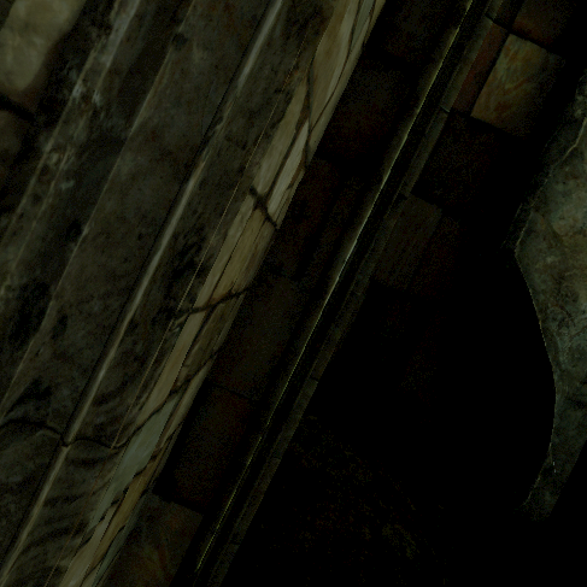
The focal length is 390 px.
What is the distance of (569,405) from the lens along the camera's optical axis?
4120 mm

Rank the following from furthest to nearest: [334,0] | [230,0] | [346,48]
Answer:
[346,48] → [334,0] → [230,0]

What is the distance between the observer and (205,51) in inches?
31.4

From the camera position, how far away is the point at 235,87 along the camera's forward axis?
81 centimetres

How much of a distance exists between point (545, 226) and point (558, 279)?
1.93ft

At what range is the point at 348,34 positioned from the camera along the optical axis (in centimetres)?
131

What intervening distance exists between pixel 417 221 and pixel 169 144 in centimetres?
429

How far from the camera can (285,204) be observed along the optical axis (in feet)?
6.13

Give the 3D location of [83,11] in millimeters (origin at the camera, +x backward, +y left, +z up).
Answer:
(-665, 364, 493)

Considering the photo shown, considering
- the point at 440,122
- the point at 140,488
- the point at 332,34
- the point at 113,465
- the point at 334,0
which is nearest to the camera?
the point at 334,0

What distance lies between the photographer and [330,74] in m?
1.35

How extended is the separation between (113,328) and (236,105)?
21.7 inches

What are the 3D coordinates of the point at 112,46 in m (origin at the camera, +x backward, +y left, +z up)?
(-0.69, 0.32, 0.45)

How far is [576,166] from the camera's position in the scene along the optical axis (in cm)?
398

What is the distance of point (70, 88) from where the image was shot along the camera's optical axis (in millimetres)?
678

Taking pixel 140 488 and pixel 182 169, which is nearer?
pixel 182 169

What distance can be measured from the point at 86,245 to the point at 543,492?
5.33 metres

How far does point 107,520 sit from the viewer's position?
132 cm

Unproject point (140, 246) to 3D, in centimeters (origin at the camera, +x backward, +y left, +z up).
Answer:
(-84, 33, 10)

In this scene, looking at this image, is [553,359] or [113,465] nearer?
[113,465]

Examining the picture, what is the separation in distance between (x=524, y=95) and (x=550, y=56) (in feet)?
1.90

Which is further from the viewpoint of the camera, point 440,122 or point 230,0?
point 440,122

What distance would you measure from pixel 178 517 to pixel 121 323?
1758 millimetres
